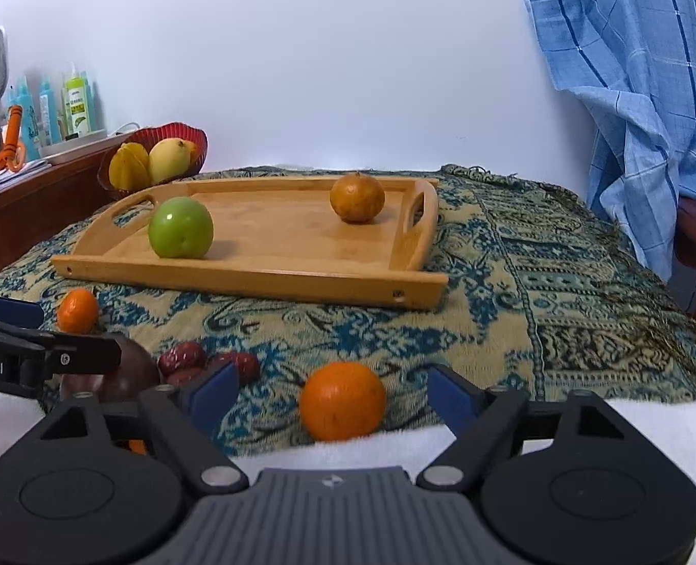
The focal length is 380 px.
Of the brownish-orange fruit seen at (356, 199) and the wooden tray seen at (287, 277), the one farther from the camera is the brownish-orange fruit.
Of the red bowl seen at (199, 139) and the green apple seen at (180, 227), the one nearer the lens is the green apple.
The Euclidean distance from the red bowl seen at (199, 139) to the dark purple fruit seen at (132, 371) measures 60cm.
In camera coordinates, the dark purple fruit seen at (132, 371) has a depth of 18cm.
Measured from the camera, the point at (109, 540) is 4cm away.
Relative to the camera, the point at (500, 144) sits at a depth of 69cm.
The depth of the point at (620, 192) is 52cm.
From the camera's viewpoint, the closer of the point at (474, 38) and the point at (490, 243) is the point at (490, 243).
